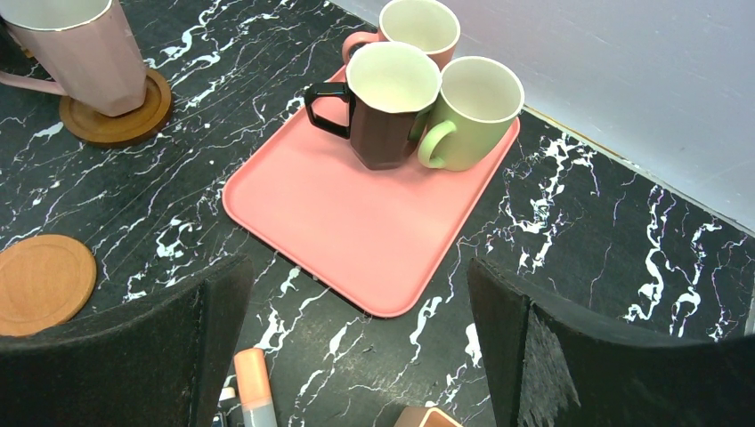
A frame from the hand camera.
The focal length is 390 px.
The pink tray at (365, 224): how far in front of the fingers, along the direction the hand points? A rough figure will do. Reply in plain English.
About 0.17 m along the axis.
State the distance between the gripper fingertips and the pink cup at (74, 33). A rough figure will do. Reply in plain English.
It's 0.33 m.
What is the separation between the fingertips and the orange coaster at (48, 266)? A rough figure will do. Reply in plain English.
Around 0.34 m, I'd say.
